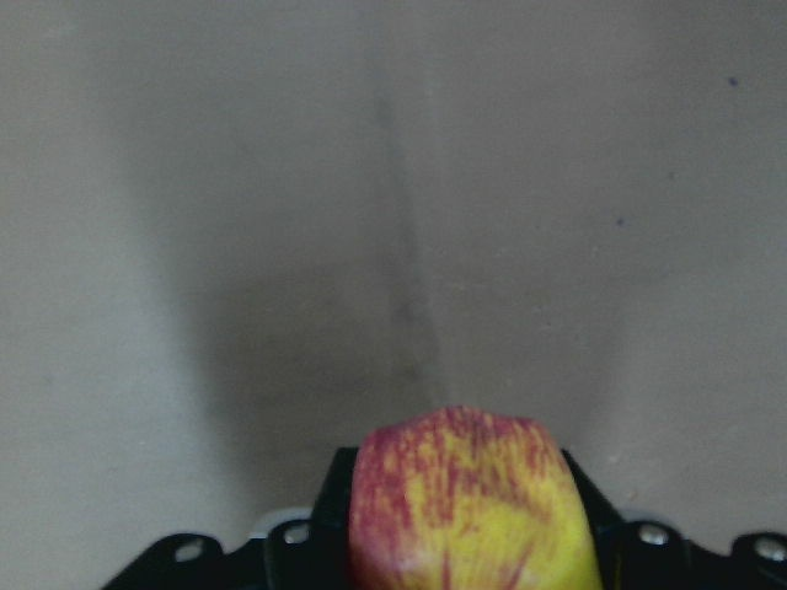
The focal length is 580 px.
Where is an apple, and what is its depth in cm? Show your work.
Location: (465, 503)
Opposite edges: (351, 497), (578, 497)
Span in the image = 578 − 351 = 227 px
True span ≈ 4.6 cm
Distance = focal length × true span ÷ span in the image = 580 × 4.6 ÷ 227 = 11.8 cm
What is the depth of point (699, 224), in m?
0.175
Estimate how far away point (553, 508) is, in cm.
11.4
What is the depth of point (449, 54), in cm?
16.7
